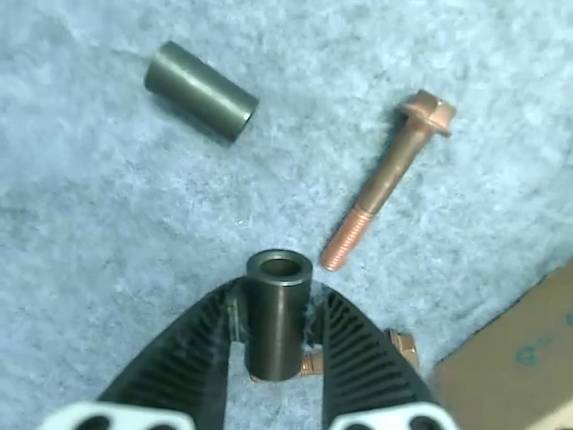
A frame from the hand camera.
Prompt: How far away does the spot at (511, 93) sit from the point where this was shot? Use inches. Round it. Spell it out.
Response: six inches

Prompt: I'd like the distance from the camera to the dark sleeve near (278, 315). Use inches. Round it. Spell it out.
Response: four inches

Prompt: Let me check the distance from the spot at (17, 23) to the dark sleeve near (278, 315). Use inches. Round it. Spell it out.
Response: five inches

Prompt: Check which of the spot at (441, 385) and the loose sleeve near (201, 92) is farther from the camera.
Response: the spot at (441, 385)

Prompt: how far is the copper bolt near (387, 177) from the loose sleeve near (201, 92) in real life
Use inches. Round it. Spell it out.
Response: three inches

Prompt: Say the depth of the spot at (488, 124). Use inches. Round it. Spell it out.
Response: six inches

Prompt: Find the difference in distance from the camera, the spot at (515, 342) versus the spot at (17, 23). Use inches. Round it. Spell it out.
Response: one inch

